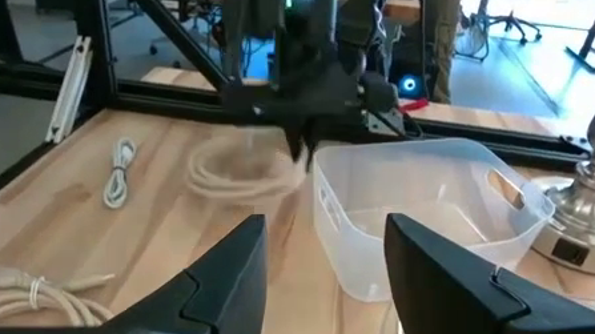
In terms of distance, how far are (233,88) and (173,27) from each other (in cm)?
21.2

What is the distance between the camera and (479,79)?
3.306 meters

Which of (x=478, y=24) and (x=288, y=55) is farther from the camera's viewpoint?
(x=478, y=24)

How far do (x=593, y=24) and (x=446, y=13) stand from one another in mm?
2650

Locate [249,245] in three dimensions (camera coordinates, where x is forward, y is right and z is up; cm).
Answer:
(8.6, -0.9, -1.6)

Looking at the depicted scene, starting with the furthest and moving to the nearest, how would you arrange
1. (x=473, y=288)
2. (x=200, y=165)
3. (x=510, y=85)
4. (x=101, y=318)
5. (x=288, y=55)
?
(x=510, y=85), (x=200, y=165), (x=288, y=55), (x=101, y=318), (x=473, y=288)

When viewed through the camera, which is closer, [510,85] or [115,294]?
[115,294]

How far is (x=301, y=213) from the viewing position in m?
0.471

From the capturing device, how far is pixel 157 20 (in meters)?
0.572

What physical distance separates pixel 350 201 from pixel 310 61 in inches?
6.00

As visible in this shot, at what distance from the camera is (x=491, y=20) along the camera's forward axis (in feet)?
13.291

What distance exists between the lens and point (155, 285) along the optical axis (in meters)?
0.370

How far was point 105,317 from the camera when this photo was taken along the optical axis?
338mm

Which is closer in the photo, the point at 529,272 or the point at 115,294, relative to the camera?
the point at 115,294

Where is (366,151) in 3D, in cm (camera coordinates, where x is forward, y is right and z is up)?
(43.8, 7.0, 1.6)

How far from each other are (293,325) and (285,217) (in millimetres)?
135

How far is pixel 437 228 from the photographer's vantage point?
0.463 metres

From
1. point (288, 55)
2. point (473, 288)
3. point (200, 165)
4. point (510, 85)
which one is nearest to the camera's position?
point (473, 288)

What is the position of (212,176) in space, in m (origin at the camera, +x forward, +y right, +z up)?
(0.516, -0.101, -0.011)

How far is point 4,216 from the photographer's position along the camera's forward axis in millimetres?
426

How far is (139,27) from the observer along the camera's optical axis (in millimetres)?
3550

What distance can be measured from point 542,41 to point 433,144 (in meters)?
4.551

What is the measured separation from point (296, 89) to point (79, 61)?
35.4 centimetres
